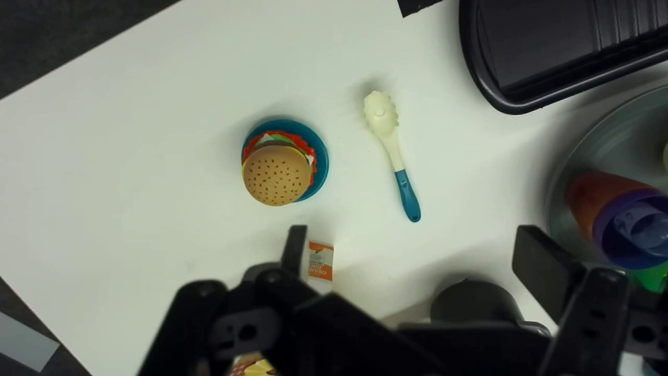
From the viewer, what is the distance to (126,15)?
1.146 meters

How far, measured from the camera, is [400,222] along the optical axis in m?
0.469

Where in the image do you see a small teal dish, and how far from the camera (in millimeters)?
(322, 167), 430 millimeters

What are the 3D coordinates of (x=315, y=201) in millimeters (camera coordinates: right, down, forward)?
(-24, 16, 462)

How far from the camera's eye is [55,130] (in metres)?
0.438

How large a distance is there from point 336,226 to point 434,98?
0.621 feet

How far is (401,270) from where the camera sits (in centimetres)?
49.6

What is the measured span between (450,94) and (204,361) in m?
0.384

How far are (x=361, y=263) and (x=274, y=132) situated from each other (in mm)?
204

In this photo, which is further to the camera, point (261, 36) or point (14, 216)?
point (14, 216)

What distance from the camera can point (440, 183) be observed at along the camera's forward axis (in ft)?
1.470

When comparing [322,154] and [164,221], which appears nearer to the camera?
[322,154]

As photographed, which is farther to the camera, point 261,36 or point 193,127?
point 193,127

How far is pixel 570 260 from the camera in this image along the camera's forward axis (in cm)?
12.7

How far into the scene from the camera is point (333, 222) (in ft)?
1.548

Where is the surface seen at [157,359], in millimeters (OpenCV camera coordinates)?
(-39, 37, 84)

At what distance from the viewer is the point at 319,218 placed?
471mm

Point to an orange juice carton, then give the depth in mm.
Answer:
[321, 261], 444 mm

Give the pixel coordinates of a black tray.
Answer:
(485, 78)

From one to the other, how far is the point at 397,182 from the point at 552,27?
216 millimetres

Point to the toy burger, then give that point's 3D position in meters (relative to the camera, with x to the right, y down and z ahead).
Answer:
(276, 175), at (-0.058, -0.014, 0.379)
